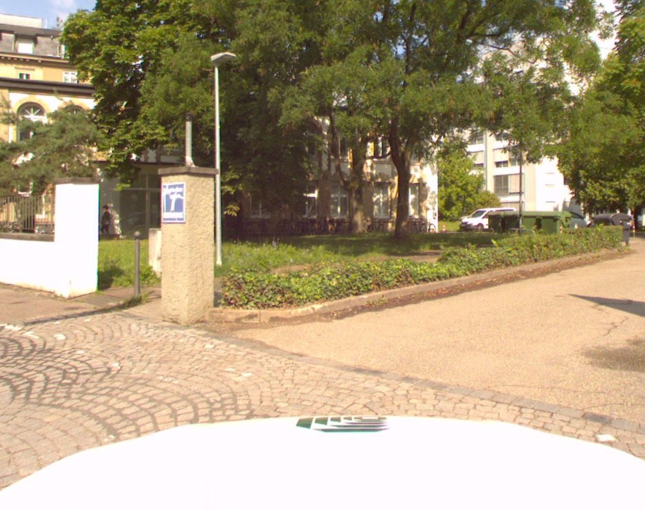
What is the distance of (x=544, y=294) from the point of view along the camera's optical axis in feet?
31.2

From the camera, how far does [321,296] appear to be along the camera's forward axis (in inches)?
316

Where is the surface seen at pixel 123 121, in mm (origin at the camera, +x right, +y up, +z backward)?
(-9106, 6079, -25098)

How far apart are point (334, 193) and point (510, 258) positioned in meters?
21.6

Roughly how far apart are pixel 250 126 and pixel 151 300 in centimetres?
1045

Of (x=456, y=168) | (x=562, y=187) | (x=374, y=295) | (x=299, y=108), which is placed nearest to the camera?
(x=374, y=295)

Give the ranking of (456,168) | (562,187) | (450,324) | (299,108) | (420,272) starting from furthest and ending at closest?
1. (562,187)
2. (456,168)
3. (299,108)
4. (420,272)
5. (450,324)

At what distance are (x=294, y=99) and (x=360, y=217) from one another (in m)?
15.5

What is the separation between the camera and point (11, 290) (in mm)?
9577

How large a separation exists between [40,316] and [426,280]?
243 inches

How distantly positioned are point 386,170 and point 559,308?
2752cm

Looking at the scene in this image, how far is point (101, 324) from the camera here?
702 centimetres

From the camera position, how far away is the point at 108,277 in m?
9.68

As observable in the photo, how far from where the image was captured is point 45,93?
90.7ft

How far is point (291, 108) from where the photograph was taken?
513 inches

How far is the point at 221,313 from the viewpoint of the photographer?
755 centimetres

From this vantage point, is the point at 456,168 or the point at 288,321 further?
the point at 456,168

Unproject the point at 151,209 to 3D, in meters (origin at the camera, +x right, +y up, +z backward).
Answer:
(-8.66, 2.37, -28.16)

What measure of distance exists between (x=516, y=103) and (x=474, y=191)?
126ft

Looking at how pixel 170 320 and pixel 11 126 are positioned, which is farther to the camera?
pixel 11 126

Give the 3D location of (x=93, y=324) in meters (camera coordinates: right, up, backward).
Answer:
(-2.81, -0.82, -6.94)

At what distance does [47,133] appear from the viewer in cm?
2239

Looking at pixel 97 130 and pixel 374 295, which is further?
pixel 97 130
